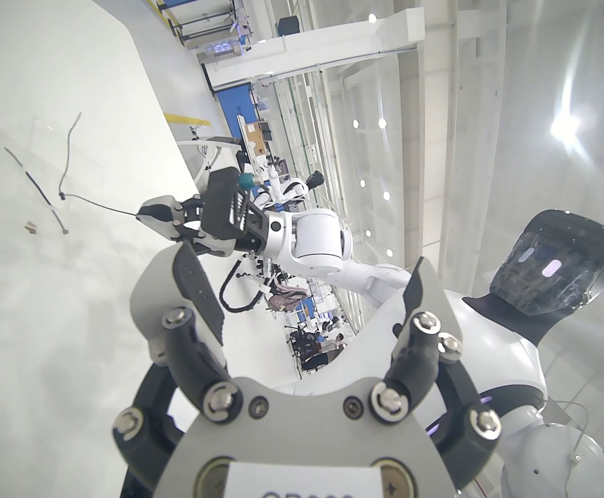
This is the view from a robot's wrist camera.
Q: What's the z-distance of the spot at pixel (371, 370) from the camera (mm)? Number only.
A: 424
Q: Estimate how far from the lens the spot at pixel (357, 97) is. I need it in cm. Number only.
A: 475.8
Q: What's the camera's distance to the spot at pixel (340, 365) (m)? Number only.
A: 0.488
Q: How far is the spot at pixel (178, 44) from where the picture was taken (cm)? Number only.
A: 332.5
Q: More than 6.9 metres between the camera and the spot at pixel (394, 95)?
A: no
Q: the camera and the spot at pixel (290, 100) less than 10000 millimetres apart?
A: yes
